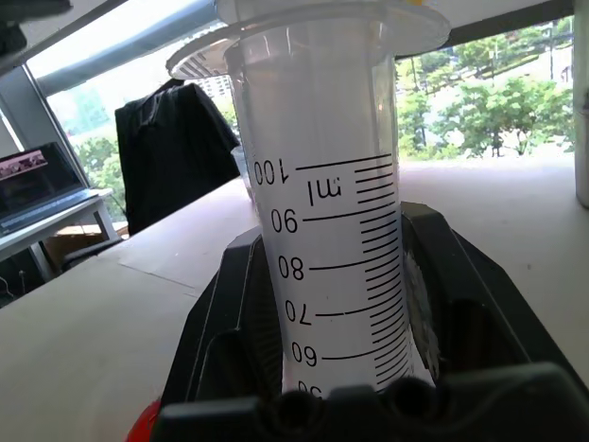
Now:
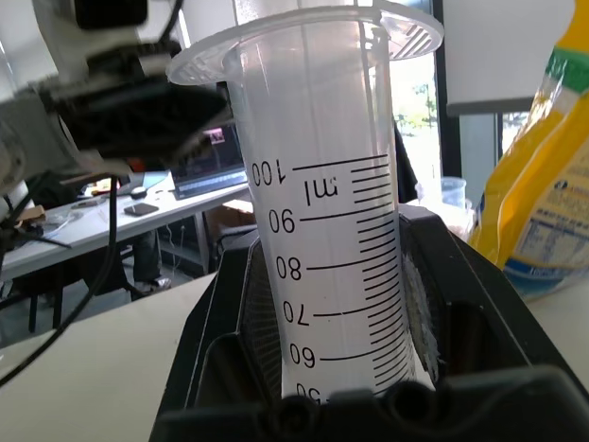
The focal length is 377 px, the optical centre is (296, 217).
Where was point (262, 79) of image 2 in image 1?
moved
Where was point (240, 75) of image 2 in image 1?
moved
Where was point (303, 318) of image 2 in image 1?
moved
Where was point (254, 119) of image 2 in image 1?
moved
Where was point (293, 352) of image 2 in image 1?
moved
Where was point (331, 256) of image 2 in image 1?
moved
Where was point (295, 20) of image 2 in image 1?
moved
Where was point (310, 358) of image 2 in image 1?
moved
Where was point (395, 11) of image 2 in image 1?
moved
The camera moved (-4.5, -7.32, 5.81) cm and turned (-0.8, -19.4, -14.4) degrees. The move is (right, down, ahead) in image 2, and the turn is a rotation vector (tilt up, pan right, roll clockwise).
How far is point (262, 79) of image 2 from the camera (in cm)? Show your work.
Match in image 1: it moved, so can't triangulate
Depth by eye ≈ 7.4 cm
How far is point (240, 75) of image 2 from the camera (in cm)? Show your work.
Match in image 1: it moved, so can't triangulate
Depth by eye ≈ 7.7 cm
